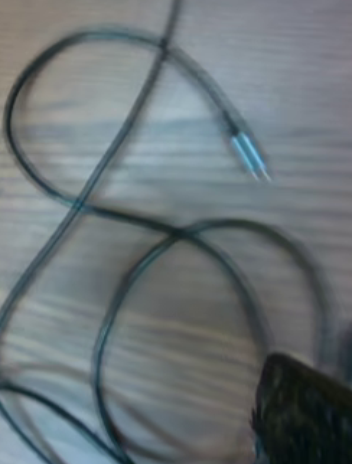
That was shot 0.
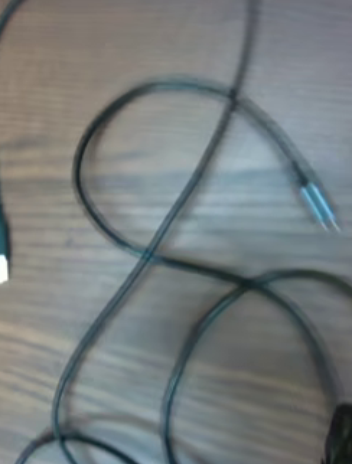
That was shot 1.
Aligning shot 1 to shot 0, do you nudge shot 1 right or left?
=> Left.
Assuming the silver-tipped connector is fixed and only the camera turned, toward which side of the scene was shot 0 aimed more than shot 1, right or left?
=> Right.
